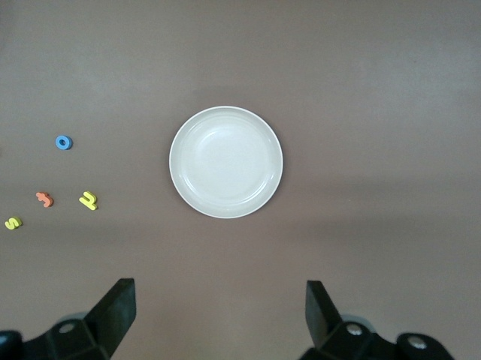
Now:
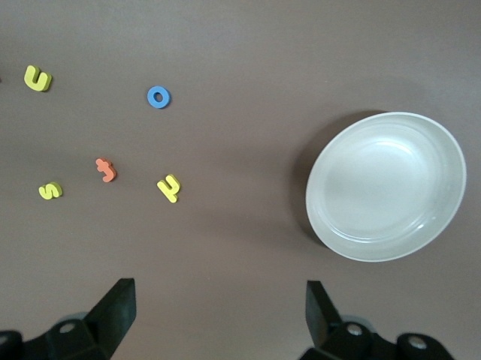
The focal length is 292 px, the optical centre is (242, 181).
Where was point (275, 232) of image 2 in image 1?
[170, 215]
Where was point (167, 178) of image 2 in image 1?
[84, 193]
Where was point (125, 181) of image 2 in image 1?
[58, 203]
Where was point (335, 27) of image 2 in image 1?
[157, 67]
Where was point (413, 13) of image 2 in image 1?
[203, 45]
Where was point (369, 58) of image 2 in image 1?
[186, 80]
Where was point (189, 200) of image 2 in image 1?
[104, 205]
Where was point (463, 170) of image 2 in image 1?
[274, 134]
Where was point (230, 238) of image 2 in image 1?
[141, 227]
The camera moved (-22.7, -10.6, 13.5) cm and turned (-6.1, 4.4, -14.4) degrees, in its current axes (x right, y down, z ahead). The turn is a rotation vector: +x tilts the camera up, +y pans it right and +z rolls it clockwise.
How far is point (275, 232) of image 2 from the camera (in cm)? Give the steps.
Match in image 1: (170, 215)
Lens distortion: small
Without the rotation = (170, 215) rotated by (6.1, -4.4, 14.4) degrees = (144, 162)
Shift in x = 144 − 275 = -131 px
Pixels from centre = 144 − 242 = -98 px
Depth = (focal length × move right − pixels from centre × move ahead) / shift = (292 × (-22.7) − (-98) × 13.5) / (-131) = (-6628.4 − (-1323)) / (-131) = -5305.4 / (-131) = 40.5 cm
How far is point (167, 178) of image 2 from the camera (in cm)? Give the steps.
Match in image 1: (84, 193)
Lens distortion: small
Without the rotation = (84, 193) rotated by (6.1, -4.4, 14.4) degrees = (58, 117)
Shift in x = 58 − 167 = -109 px
Pixels from centre = 58 − 242 = -184 px
Depth = (focal length × move right − pixels from centre × move ahead) / shift = (292 × (-22.7) − (-184) × 13.5) / (-109) = (-6628.4 − (-2484)) / (-109) = -4144.4 / (-109) = 38.0 cm
